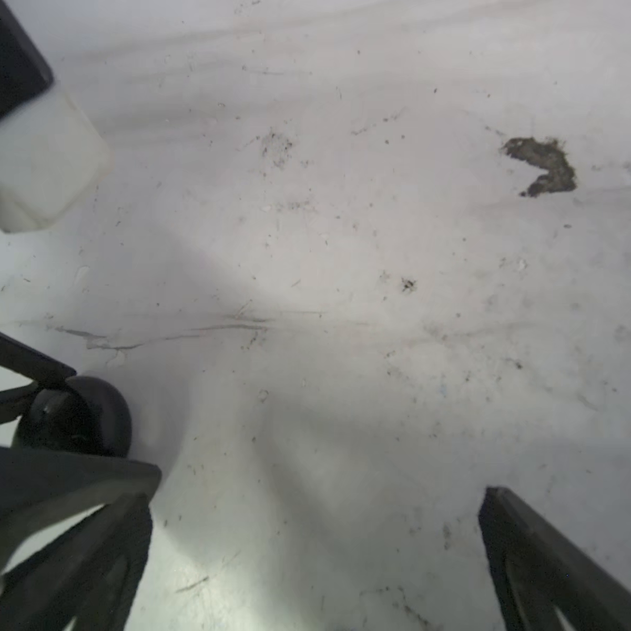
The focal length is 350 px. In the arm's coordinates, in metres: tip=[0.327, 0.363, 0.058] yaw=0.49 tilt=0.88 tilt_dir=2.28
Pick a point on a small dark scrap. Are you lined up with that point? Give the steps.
Small dark scrap: pixel (542, 163)
Where the gripper would land if it went straight down: (338, 499)
Gap right in the image ≈ 0.089 m
Gap up in the image ≈ 0.119 m
Image right, in the arm's axes = (cos(yaw), sin(yaw)) = (cos(0.49), sin(0.49)) = (0.882, 0.471)
Image up, in the arm's axes = (-sin(yaw), cos(yaw)) = (-0.471, 0.882)
Move = gap right × image right + gap up × image up = 0.089 × (0.882, 0.471) + 0.119 × (-0.471, 0.882) = (0.022, 0.147) m
Target = tip + move = (0.327, 0.363) + (0.022, 0.147) = (0.349, 0.510) m
Length of the move = √(0.022² + 0.147²) = 0.149 m
Lined up (within 0.02 m)? 0.149 ≥ 0.02, so no
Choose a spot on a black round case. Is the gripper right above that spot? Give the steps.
Black round case: pixel (74, 416)
Where the gripper would land if it went straight down: (338, 499)
Gap right in the image ≈ -0.105 m
Gap up in the image ≈ 0.026 m
Image right, in the arm's axes = (cos(yaw), sin(yaw)) = (cos(0.49), sin(0.49)) = (0.882, 0.471)
Image up, in the arm's axes = (-sin(yaw), cos(yaw)) = (-0.471, 0.882)
Move = gap right × image right + gap up × image up = -0.105 × (0.882, 0.471) + 0.026 × (-0.471, 0.882) = (-0.105, -0.027) m
Target = tip + move = (0.327, 0.363) + (-0.105, -0.027) = (0.222, 0.336) m
Length of the move = √((-0.105)² + (-0.027)²) = 0.108 m
Lined up (within 0.02 m)? 0.108 ≥ 0.02, so no
